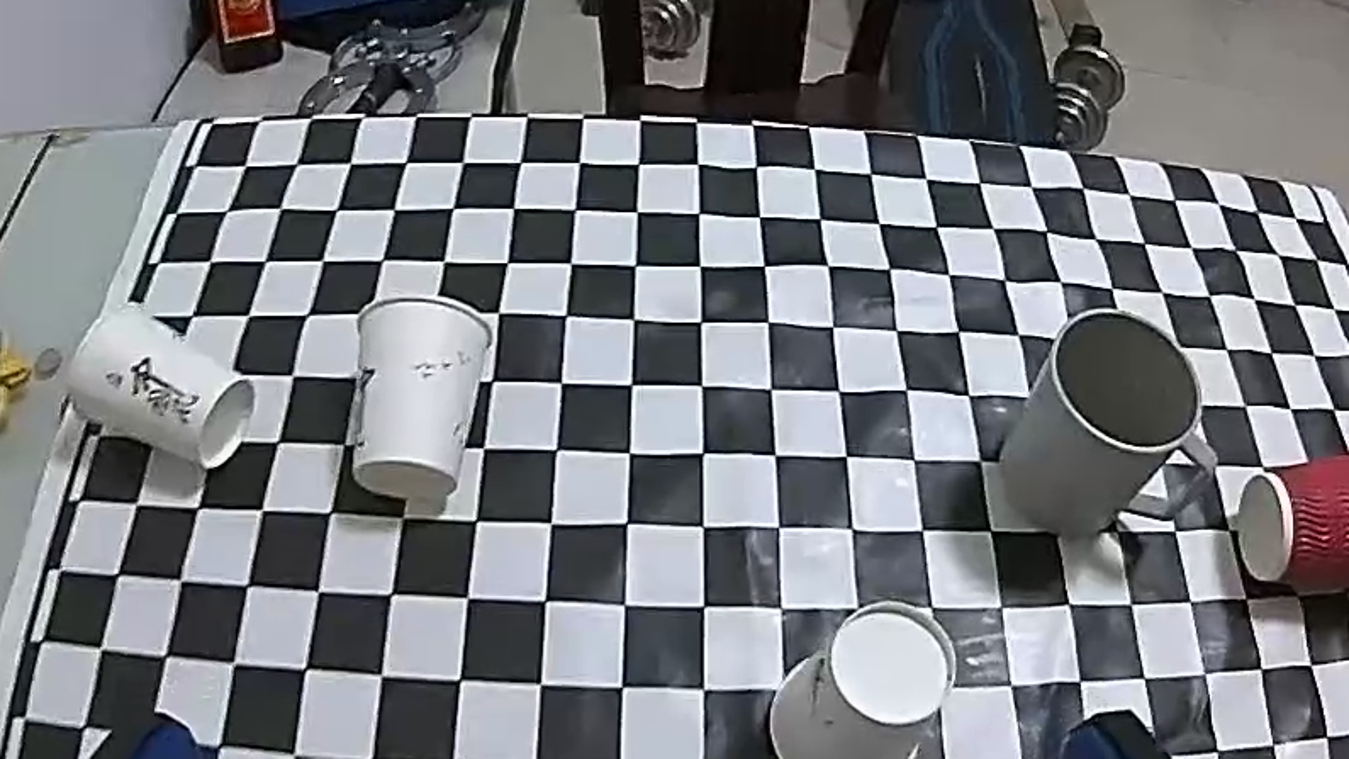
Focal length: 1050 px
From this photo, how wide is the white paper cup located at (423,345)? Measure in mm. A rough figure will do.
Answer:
57 millimeters
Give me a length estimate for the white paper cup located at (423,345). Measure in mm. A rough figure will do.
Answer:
101 millimeters
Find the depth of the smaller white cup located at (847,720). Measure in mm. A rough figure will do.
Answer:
391 millimeters
